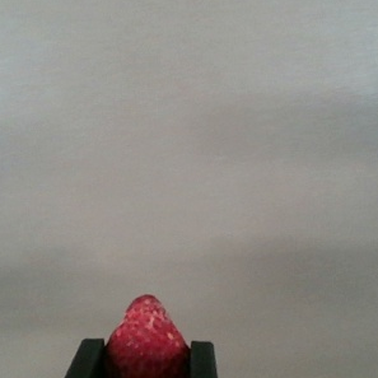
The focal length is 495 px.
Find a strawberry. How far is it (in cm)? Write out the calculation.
Position in the image: (146, 359)
Edges: (103, 359), (190, 359)
Size in pixels = 190 - 103 = 87 px
True size: about 2.6 cm
Distance = focal length * true size / size in pixels = 495 * 2.6 / 87 = 14.8 cm
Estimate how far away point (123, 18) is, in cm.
24.2
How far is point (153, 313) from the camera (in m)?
0.155
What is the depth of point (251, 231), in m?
0.265
